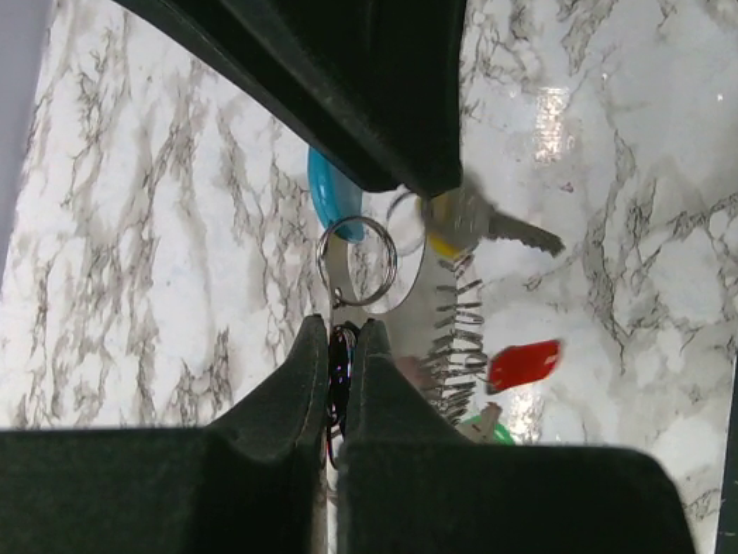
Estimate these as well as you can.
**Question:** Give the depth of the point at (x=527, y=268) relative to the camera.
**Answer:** 382 millimetres

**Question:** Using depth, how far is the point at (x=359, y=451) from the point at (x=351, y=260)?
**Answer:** 118 millimetres

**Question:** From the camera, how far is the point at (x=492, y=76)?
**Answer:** 403 millimetres

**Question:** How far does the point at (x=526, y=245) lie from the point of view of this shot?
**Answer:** 384 millimetres

